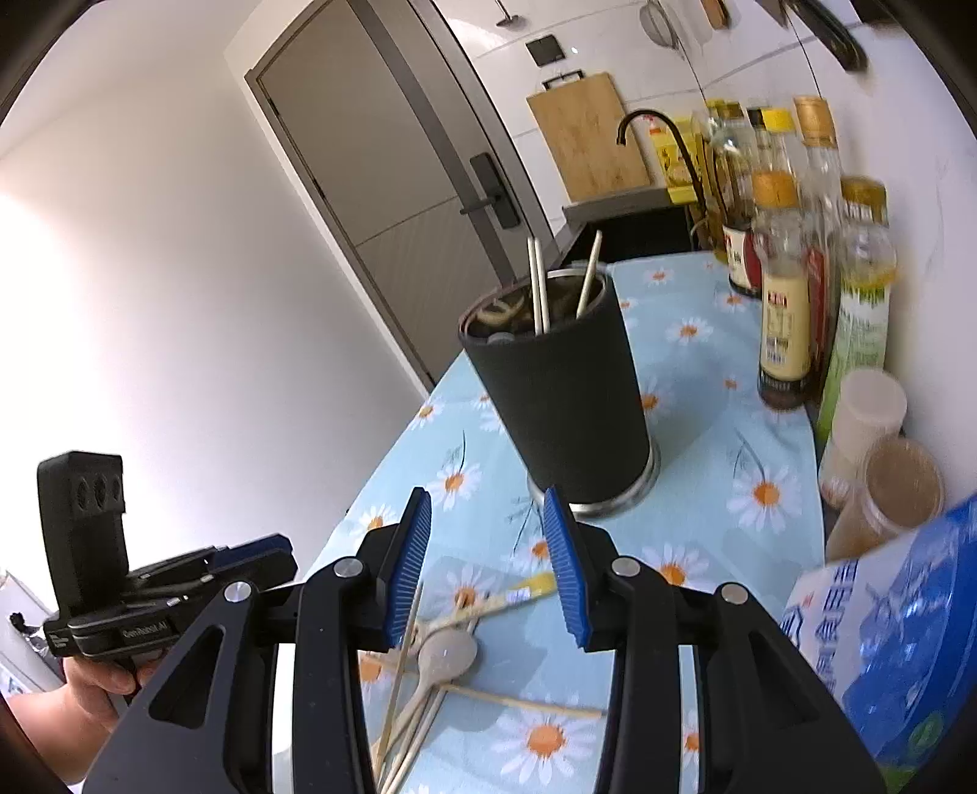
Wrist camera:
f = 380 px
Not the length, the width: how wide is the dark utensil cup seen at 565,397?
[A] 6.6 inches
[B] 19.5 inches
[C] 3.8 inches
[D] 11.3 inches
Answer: [C]
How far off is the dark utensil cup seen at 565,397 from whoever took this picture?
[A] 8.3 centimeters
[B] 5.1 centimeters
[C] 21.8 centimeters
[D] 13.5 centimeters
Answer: [C]
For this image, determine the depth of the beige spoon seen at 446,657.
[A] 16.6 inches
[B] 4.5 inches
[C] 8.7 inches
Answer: [C]
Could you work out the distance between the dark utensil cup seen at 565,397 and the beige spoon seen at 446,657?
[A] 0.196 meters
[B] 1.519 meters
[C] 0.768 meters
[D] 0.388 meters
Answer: [A]
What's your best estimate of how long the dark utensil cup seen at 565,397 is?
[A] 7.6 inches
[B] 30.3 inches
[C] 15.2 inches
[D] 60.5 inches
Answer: [A]
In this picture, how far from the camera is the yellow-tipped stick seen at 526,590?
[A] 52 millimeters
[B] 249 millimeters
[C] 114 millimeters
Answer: [B]
